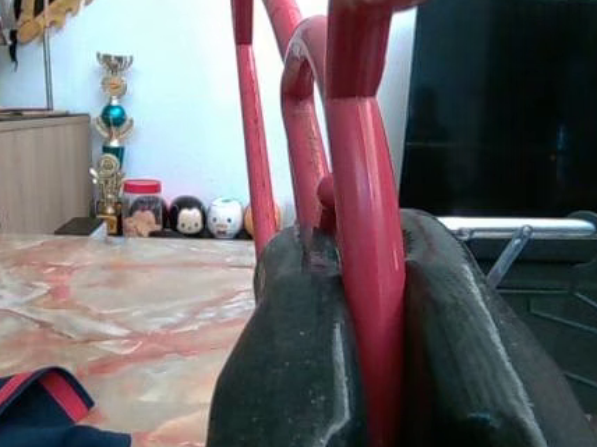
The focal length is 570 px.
At what distance from the camera does pixel <350, 297> appear? -> approx. 6.9 centimeters
Distance between pixel <367, 359> and pixel <350, 297> please -> approx. 0.8 centimeters
Estimate the distance that separates pixel <341, 333> and pixel <442, 275>. -> approx. 1.5 centimeters
Estimate the distance between the camera and pixel <442, 275>. -> approx. 6.9 centimeters
